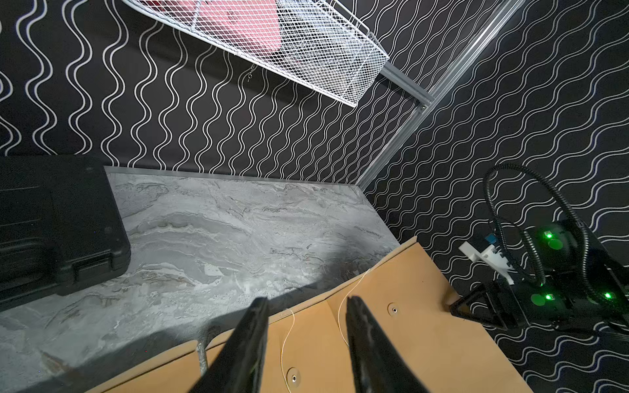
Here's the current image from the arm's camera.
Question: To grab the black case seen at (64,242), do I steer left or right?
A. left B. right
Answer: A

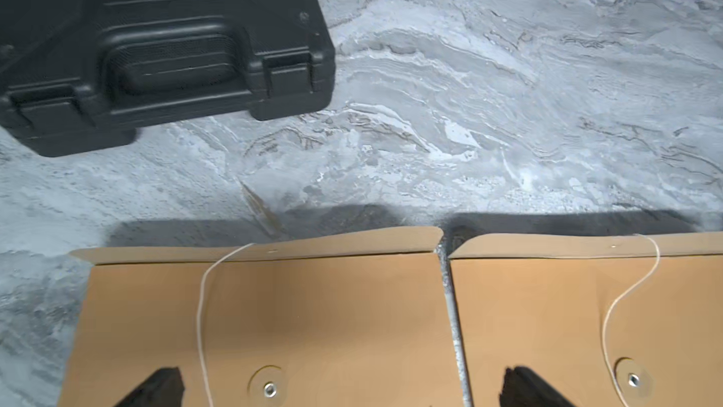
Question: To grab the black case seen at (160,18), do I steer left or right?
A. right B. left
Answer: B

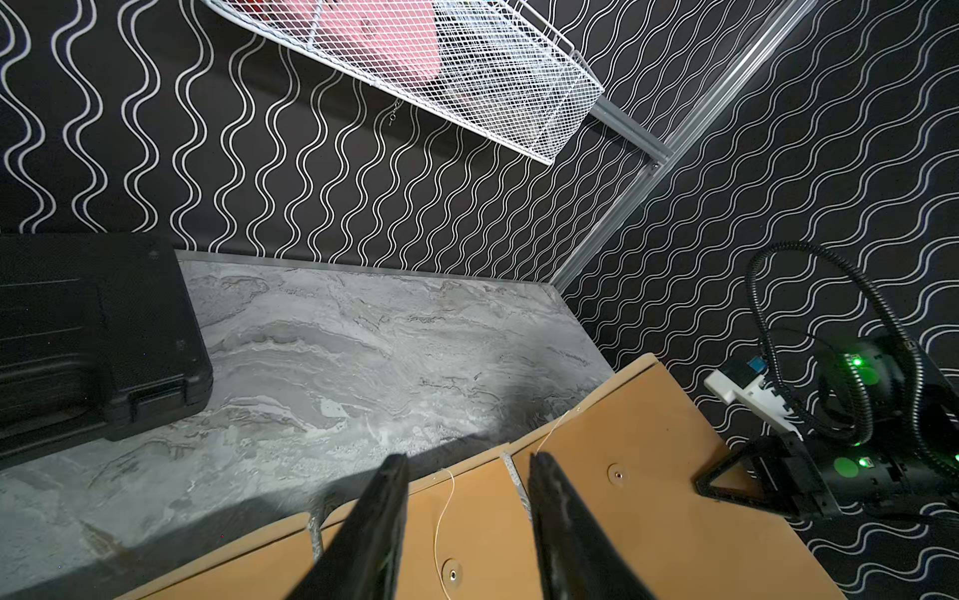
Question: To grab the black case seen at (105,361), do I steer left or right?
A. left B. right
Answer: A

